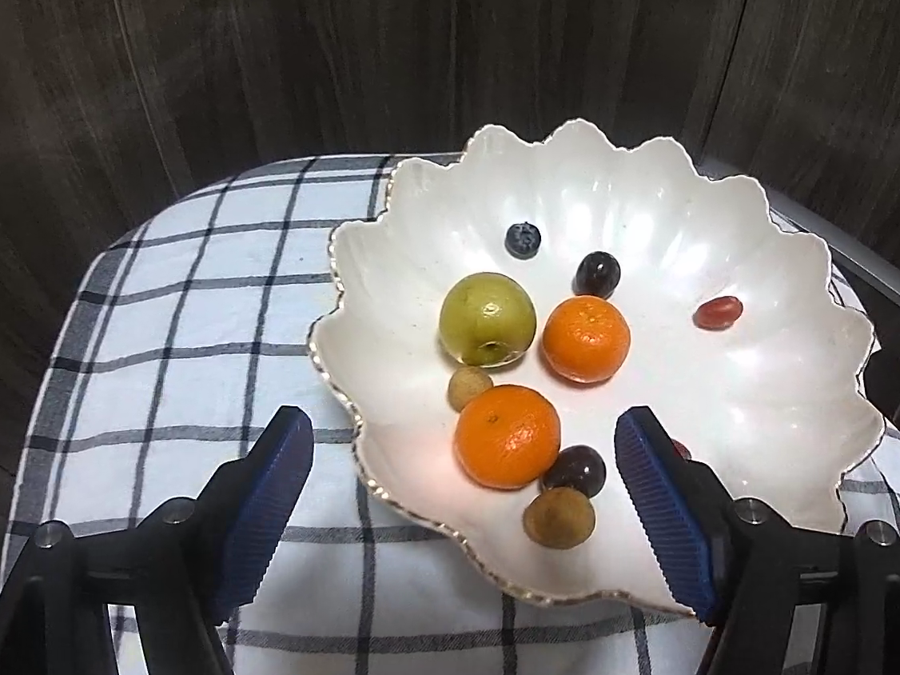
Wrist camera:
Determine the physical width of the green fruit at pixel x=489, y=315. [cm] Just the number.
4.7

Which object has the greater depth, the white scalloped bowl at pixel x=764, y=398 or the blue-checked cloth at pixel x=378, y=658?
white scalloped bowl

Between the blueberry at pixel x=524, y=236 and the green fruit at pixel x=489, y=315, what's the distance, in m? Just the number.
0.092

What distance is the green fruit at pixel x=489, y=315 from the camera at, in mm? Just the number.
230

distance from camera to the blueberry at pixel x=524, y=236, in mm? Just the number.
306

